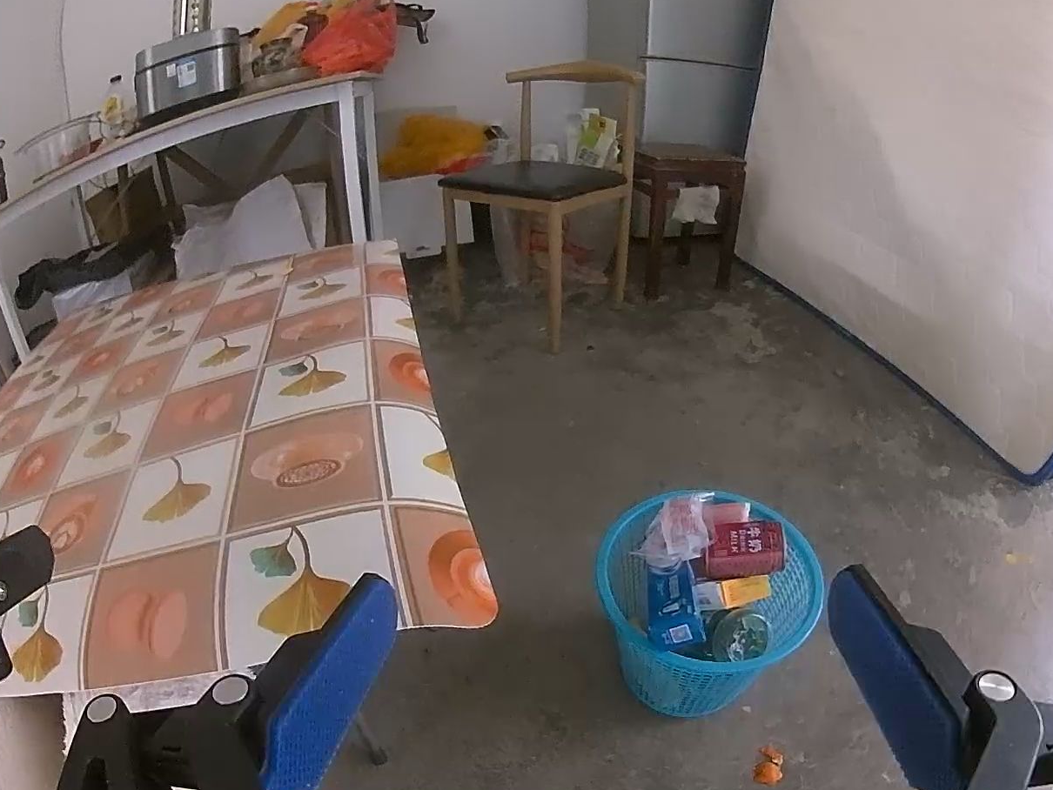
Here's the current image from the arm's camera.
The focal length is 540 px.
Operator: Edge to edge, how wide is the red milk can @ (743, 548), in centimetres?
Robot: 6.0 centimetres.
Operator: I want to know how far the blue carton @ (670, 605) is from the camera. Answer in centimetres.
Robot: 48.4 centimetres.
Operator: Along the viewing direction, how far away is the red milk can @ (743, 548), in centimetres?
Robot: 56.3 centimetres.
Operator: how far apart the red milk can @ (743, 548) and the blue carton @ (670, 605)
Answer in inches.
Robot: 4.9 inches.
